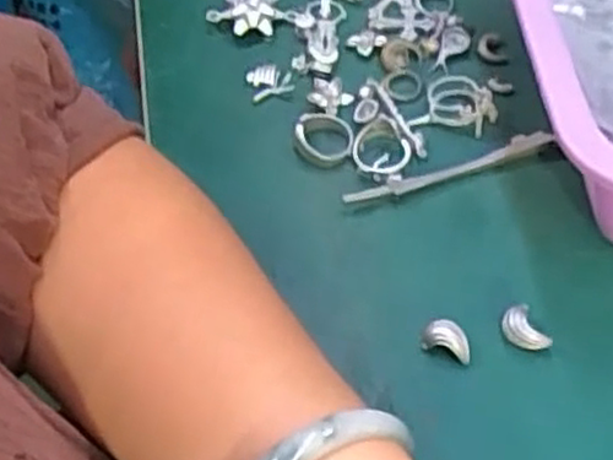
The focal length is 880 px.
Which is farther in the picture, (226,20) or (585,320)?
(226,20)

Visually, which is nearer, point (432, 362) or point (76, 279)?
point (76, 279)

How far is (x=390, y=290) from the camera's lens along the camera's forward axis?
1.190ft

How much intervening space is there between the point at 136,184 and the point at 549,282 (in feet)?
0.554

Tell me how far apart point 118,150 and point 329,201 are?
102 mm

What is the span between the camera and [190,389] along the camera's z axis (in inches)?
10.68

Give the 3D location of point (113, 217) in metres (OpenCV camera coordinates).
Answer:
(-0.066, -0.004, 0.301)

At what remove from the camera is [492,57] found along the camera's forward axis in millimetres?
424

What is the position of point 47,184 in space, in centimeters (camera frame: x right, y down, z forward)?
(-8.5, -1.5, 28.9)

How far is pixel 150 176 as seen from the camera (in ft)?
1.053

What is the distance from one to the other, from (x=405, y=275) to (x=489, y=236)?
1.57 inches

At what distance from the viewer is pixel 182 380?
0.273 metres

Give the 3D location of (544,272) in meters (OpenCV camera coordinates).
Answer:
(0.098, 0.018, 0.356)

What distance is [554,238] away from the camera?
36.5cm

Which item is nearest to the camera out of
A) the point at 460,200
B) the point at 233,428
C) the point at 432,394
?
the point at 233,428

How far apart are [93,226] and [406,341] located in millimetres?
132

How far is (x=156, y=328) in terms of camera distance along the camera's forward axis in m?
0.281

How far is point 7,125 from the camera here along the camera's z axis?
277 mm

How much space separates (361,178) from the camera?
1.269ft

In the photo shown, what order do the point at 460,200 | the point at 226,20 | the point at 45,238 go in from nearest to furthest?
the point at 45,238, the point at 460,200, the point at 226,20

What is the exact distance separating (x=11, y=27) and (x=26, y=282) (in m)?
0.086

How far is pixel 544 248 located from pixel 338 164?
0.319 ft

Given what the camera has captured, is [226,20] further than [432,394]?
Yes
